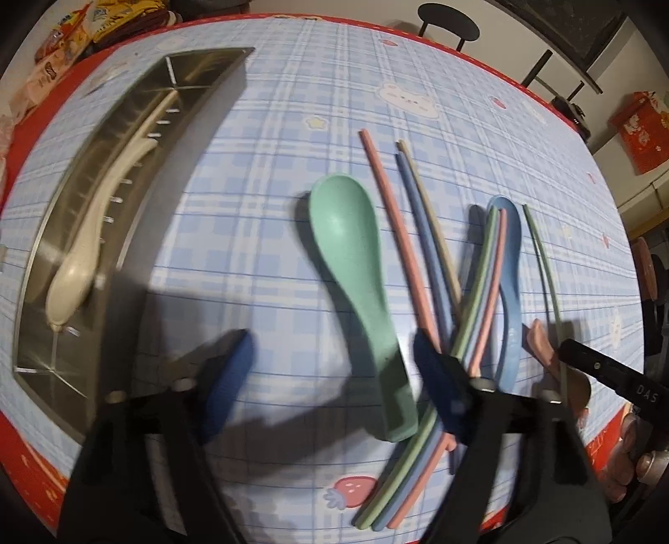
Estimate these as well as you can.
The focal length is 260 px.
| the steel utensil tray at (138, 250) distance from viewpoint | 9.9cm |
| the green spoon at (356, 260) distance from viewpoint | 13.4cm |
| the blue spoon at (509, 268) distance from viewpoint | 14.6cm |
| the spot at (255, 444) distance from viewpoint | 10.4cm |
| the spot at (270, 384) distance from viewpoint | 11.6cm |
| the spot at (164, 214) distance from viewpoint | 12.1cm |
